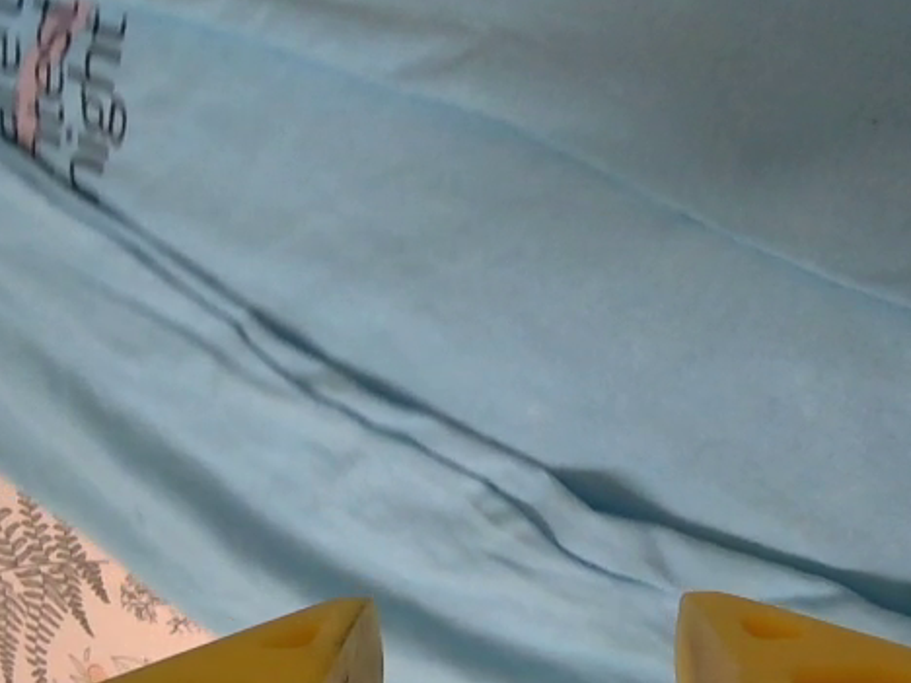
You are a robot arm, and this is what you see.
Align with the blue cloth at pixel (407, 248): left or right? left
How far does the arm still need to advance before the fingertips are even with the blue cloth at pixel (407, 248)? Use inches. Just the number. 4.5
